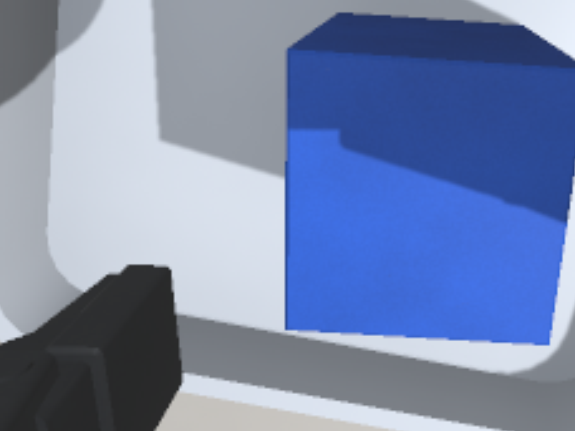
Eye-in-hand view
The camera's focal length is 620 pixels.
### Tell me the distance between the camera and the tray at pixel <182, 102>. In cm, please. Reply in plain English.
The scene depth at the tray at pixel <182, 102> is 20.6 cm.

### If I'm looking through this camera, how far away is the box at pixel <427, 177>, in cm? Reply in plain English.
The box at pixel <427, 177> is at a depth of 11.8 cm.

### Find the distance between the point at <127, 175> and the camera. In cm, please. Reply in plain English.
Looking through the camera, the point at <127, 175> is about 22.1 cm away.

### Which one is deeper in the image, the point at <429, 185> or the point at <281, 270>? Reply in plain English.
Comparing how far the point at <281, 270> and the point at <429, 185> are from the camera, the farther is the point at <281, 270>.

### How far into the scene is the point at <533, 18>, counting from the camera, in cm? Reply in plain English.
From where the picture was taken, the point at <533, 18> is about 17.2 cm away.

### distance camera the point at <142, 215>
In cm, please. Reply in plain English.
The point at <142, 215> lies at roughly 22.6 cm from the camera.

